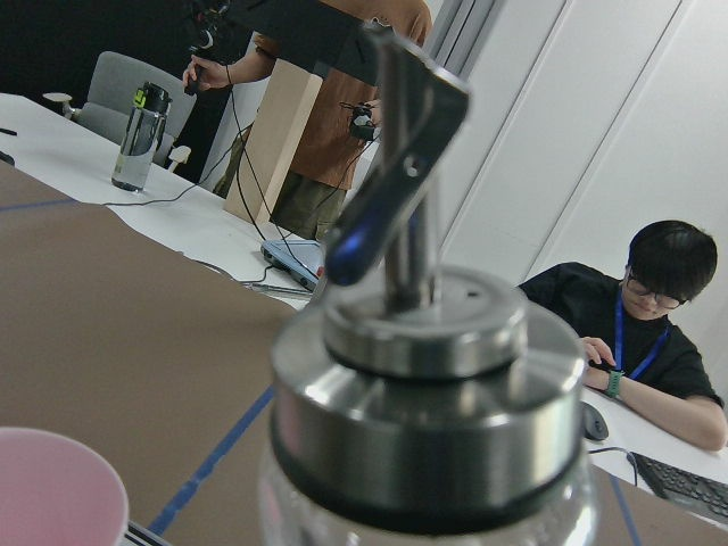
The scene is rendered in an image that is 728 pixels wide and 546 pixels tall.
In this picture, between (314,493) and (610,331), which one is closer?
(314,493)

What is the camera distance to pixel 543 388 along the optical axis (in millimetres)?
160

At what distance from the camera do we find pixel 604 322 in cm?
142.2

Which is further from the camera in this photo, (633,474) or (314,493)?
(633,474)

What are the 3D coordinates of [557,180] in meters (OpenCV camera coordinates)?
(0.872, -0.413, 2.384)

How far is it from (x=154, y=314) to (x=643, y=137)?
7.658 ft

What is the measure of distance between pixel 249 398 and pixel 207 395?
0.040m

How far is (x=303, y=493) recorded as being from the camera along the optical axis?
164 mm

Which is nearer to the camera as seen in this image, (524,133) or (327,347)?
(327,347)

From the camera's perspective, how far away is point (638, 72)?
223.8cm

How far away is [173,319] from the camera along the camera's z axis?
1.840 feet

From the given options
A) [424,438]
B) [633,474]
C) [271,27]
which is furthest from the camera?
[271,27]

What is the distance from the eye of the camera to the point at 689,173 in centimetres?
228.1

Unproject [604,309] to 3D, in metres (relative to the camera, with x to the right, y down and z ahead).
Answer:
(0.651, 0.105, 1.432)

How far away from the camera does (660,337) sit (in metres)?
1.394

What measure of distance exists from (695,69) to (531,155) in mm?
732

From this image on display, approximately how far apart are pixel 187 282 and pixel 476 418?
1.853ft

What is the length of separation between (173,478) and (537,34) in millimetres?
2404

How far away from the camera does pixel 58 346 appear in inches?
17.45

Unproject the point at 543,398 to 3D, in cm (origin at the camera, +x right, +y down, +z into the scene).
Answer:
(5.3, 3.8, 15.6)

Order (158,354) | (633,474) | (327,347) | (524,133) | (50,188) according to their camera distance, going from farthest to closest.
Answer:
1. (524,133)
2. (633,474)
3. (50,188)
4. (158,354)
5. (327,347)

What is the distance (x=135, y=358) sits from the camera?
0.471m

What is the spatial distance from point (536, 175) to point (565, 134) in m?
0.214
